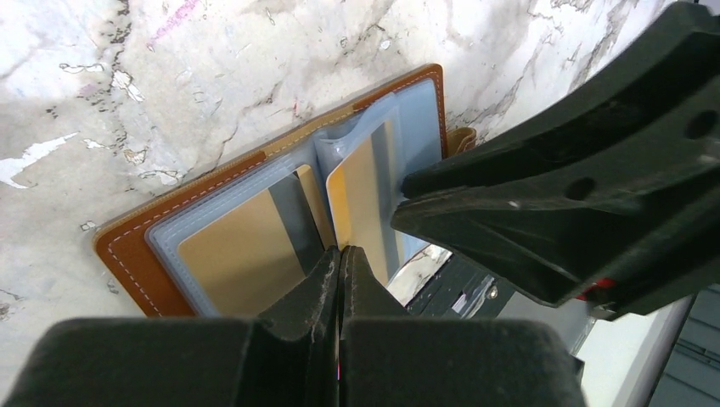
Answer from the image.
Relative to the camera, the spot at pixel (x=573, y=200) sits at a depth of 115 millimetres.
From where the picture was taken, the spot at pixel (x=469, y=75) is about 205 millimetres away.
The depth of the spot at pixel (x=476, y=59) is 206 millimetres.
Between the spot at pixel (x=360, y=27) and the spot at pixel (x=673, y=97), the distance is 113 millimetres.
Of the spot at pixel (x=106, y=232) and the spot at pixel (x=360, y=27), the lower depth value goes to the spot at pixel (x=106, y=232).
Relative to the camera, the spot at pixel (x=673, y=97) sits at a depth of 120 millimetres.
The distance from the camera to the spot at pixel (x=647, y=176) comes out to 97 millimetres.
